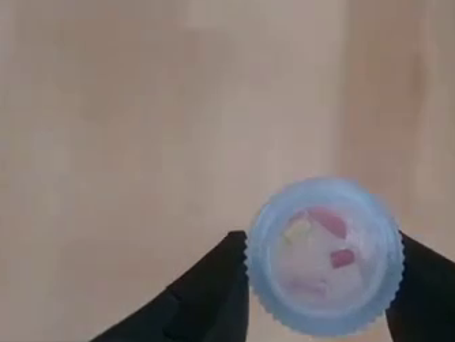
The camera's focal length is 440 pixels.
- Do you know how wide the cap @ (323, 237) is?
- 31 mm or so.
